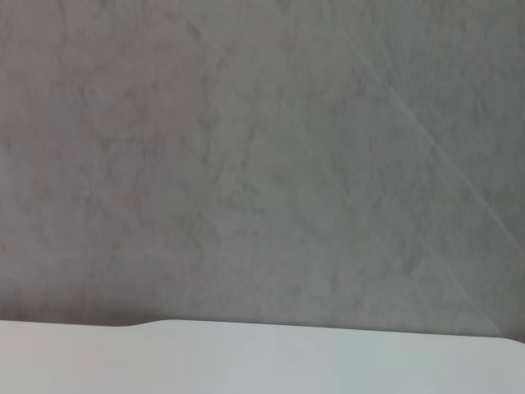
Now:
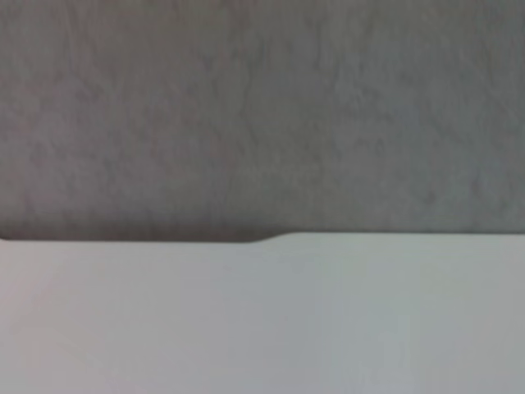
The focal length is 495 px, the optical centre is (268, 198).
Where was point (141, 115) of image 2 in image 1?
[28, 187]
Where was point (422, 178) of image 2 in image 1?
[290, 271]
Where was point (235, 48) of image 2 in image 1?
[132, 136]
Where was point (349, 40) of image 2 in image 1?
[234, 143]
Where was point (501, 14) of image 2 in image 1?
[354, 138]
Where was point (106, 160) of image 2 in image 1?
out of view
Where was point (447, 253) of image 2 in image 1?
[308, 343]
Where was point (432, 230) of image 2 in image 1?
[297, 323]
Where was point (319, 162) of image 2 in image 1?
[199, 249]
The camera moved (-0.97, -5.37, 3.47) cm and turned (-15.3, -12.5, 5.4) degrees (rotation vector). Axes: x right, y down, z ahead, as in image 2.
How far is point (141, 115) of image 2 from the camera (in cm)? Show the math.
In image 1: (28, 187)
Lens distortion: small
Without the rotation = (28, 187) rotated by (15.3, 12.5, -5.4) degrees = (139, 74)
Disparity in y = 74 - 115 = -41 px
Pixels from centre = 74 - 198 = -124 px
Depth = (focal length * move down - pixels from centre * move ahead) / disparity = (495 * (-5.37) - (-124) * 3.47) / (-41) = (-2658.15 - (-430.28)) / (-41) = -2227.87 / (-41) = 54.3 cm
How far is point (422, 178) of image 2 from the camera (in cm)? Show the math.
In image 1: (290, 271)
Lens distortion: small
Without the rotation = (290, 271) rotated by (15.3, 12.5, -5.4) degrees = (402, 130)
Disparity in y = 130 - 178 = -48 px
Pixels from centre = 130 - 198 = -68 px
Depth = (focal length * move down - pixels from centre * move ahead) / disparity = (495 * (-5.37) - (-68) * 3.47) / (-48) = (-2658.15 - (-235.96)) / (-48) = -2422.19 / (-48) = 50.5 cm
